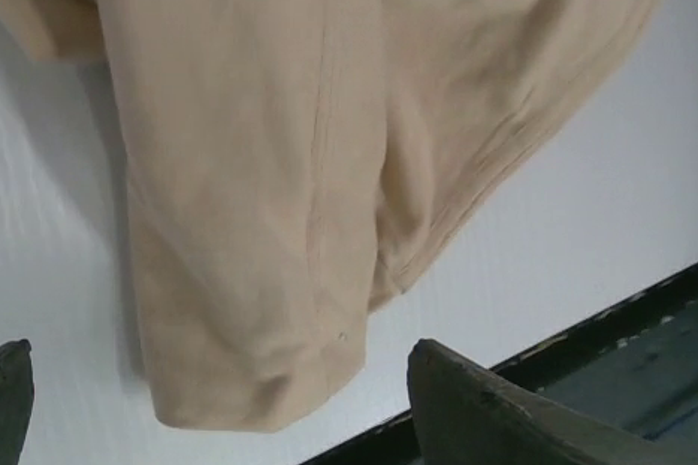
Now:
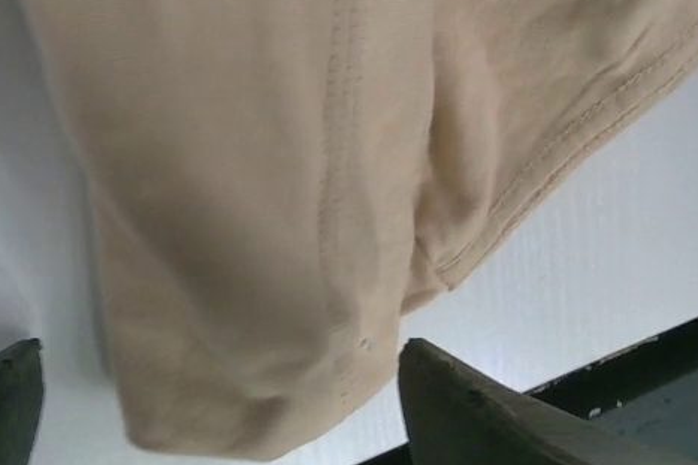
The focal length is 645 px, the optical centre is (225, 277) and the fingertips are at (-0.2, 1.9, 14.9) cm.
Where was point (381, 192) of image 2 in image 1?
[352, 211]
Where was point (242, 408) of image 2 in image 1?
[252, 388]
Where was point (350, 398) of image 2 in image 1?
[334, 379]
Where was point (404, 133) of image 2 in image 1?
[367, 166]
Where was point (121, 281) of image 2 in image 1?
[153, 288]
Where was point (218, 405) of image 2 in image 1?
[234, 386]
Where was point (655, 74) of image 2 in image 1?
[542, 120]
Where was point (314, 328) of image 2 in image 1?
[305, 321]
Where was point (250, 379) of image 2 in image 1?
[258, 363]
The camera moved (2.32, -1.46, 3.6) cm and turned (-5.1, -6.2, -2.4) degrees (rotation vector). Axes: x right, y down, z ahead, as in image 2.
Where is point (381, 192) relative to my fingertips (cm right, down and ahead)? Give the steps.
Match in image 1: (352, 211)
Lens distortion: small
With the camera's turn undone = (352, 211) rotated by (5.1, 6.2, 2.4) degrees = (433, 157)
Shift in x = 433 - 381 = 52 px
Pixels from centre = 433 - 225 = 208 px
Depth = (focal length · move right - pixels from centre · move ahead) / shift = (645 · 2.32 - 208 · 3.6) / 52 = (1496.4 - 748.8) / 52 = 747.6 / 52 = 14.4 cm
Right of the camera = (x - centre x) · depth / focal length = (381 - 225) · 14.4 / 645 = 3.5 cm
Down from the camera = (y - centre y) · depth / focal length = (192 - 277) · 14.4 / 645 = -1.9 cm
Offset = (right, down, depth) - fingertips = (3.5, -1.9, 14.4) - (-0.2, 1.9, 14.9) = (3.7, -3.8, -0.5) cm
Would closing now pinch that exact spot? no
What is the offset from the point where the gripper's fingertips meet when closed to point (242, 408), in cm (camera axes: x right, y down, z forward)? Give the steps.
Match in image 1: (252, 388)
Lens distortion: small
With the camera's turn undone = (252, 388) rotated by (5.1, 6.2, 2.4) degrees = (318, 333)
Shift in x = 318 - 242 = 76 px
Pixels from centre = 318 - 225 = 93 px
Depth = (focal length · move right - pixels from centre · move ahead) / shift = (645 · 2.32 - 93 · 3.6) / 76 = (1496.4 - 334.8) / 76 = 1161.6 / 76 = 15.3 cm
Right of the camera = (x - centre x) · depth / focal length = (242 - 225) · 15.3 / 645 = 0.4 cm
Down from the camera = (y - centre y) · depth / focal length = (408 - 277) · 15.3 / 645 = 3.1 cm
Offset = (right, down, depth) - fingertips = (0.4, 3.1, 15.3) - (-0.2, 1.9, 14.9) = (0.6, 1.2, 0.4) cm
Would closing now pinch that exact spot? maybe
